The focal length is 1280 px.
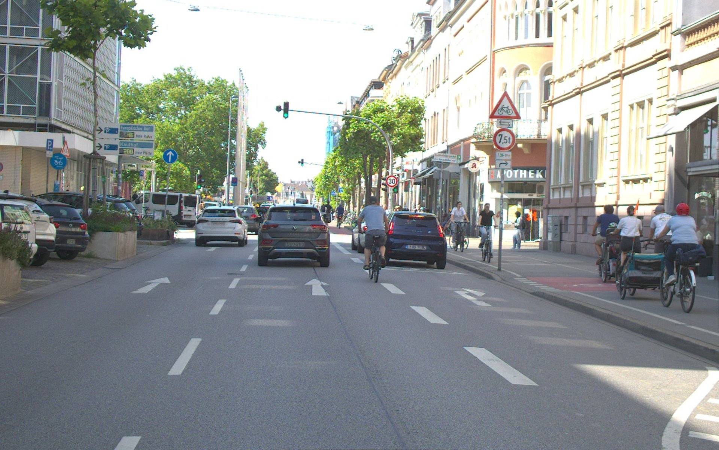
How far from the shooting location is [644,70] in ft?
128

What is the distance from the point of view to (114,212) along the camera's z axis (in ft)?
111

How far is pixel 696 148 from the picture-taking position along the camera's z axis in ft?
112

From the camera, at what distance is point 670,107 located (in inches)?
1411

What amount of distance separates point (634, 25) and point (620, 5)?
267cm

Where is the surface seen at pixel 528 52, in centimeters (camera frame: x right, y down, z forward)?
(859, -834, 6408)

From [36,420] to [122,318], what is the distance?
7978 millimetres

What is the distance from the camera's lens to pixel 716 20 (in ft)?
105

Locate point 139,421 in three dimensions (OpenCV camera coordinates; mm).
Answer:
(-1531, 1404, 9041)

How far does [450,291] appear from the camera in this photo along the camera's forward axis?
81.0 ft

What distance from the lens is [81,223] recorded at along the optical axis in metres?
30.6

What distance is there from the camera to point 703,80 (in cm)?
3317

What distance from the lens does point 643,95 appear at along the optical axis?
39.0 m

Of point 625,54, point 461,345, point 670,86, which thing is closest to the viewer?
point 461,345

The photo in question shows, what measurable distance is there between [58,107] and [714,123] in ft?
150

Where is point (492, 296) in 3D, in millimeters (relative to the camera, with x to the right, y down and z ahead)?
(2536, 1423, 24112)

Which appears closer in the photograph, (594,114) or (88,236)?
(88,236)

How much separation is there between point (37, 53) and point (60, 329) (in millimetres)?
56022

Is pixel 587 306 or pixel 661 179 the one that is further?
pixel 661 179

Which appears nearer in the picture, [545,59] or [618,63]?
[618,63]

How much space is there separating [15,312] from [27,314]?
0.29m

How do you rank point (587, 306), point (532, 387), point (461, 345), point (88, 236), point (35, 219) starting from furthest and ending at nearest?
point (88, 236) → point (35, 219) → point (587, 306) → point (461, 345) → point (532, 387)

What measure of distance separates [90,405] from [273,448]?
2.40m
